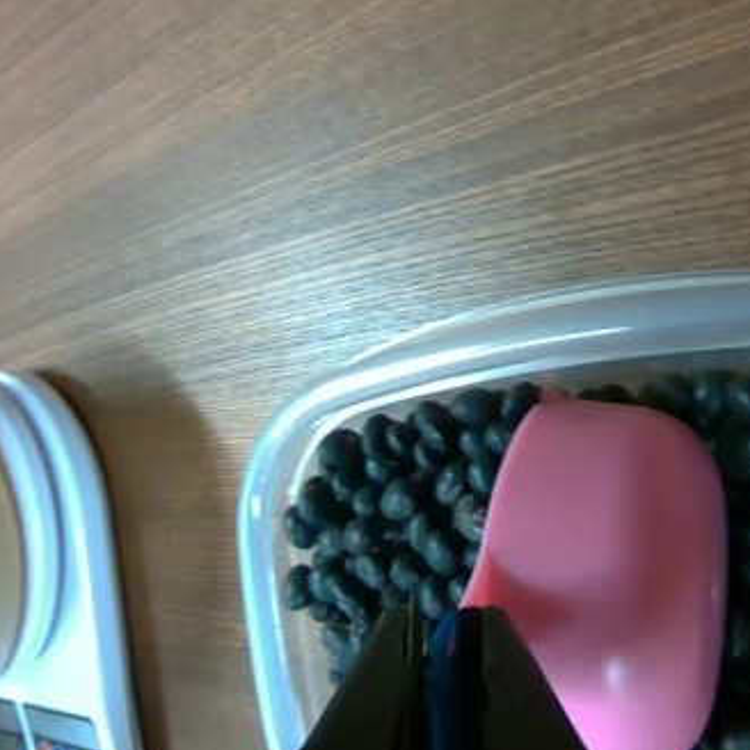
Is the scale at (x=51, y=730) within a radius of 71 centimetres around the gripper fingertips? yes
In the gripper's own frame, what is the left/right and up/down move toward the bowl at (x=641, y=328)? Give it in cm. right 3.2 centimetres and up 2.7 centimetres
Along the approach direction, how far must the gripper still advance to reach the bowl at (x=641, y=328)? Give it in cm. 4.3 centimetres
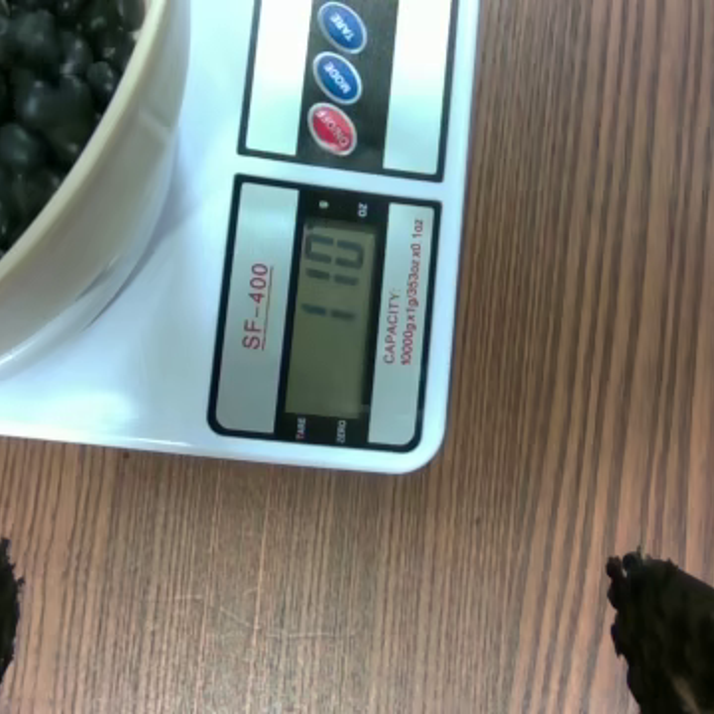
Is the white bowl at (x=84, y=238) within a radius of 4 centimetres around the gripper fingertips? no
In the gripper's own frame, what is the left/right and up/down move toward the scale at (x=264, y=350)? Give it in cm. left 1.7 centimetres and up 0.1 centimetres
Along the approach direction, how far must the gripper still advance to reach the scale? Give it in cm. 8.0 centimetres
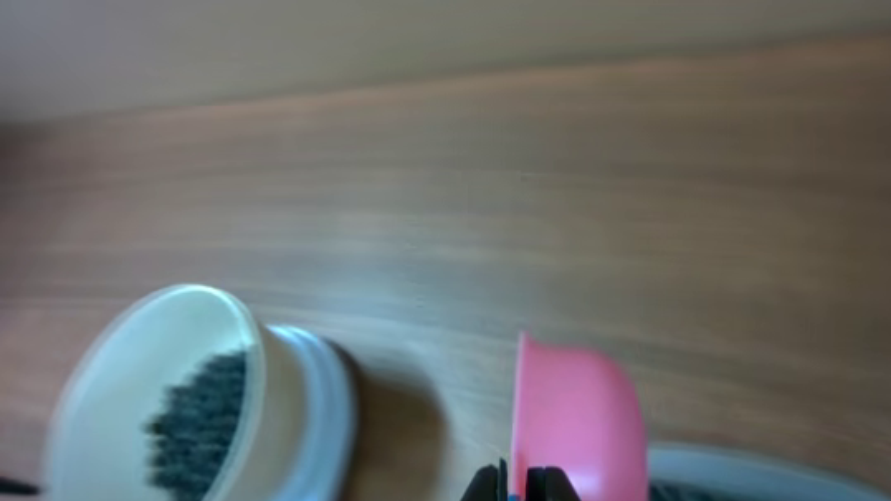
Is the white bowl at (x=189, y=323) within a radius of 60 centimetres around the gripper fingertips? yes
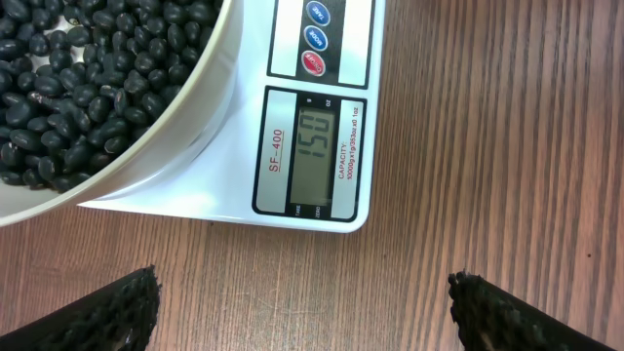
Is the bowl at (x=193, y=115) within a radius of 4 centimetres around the gripper fingertips? no
